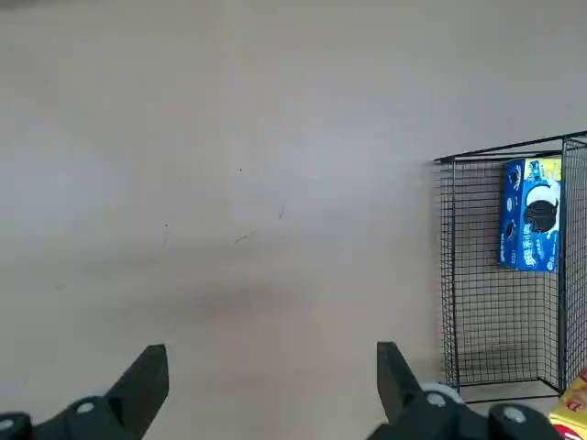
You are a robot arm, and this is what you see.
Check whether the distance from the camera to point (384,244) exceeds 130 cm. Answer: No
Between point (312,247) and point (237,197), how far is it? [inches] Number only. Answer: 5.9
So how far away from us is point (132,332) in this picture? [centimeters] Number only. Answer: 60.3
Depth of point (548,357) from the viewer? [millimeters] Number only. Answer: 617
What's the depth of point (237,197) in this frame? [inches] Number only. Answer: 23.2
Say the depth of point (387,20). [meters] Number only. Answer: 0.573
